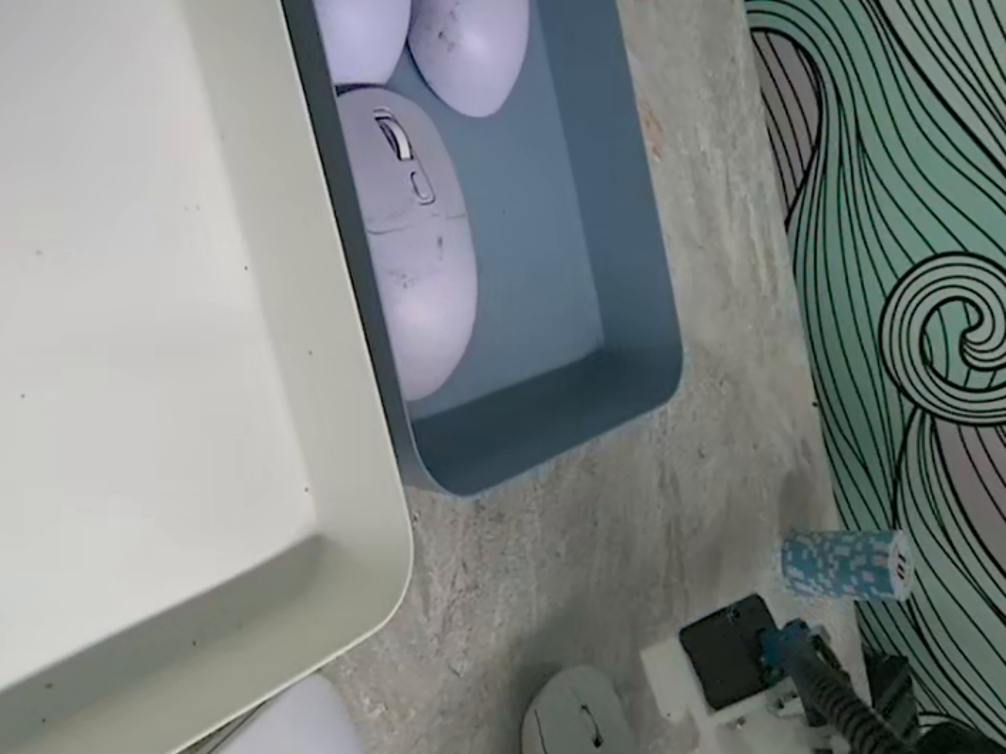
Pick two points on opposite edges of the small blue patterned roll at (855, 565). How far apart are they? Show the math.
Real size ≈ 7.5 cm
Edge pixels: (781, 565), (909, 565)
Apparent size = 909 - 781 = 128 px
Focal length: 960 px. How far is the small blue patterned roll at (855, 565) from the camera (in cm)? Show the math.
Distance = focal length · real size / apparent size = 960 · 7.5 / 128 = 56.2 cm
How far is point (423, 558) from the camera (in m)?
0.39
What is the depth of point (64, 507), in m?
0.28
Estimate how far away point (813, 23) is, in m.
0.67
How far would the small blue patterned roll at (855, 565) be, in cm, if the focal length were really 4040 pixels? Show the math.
Distance = focal length · real size / apparent size = 4040 · 7.5 / 128 = 236.7 cm
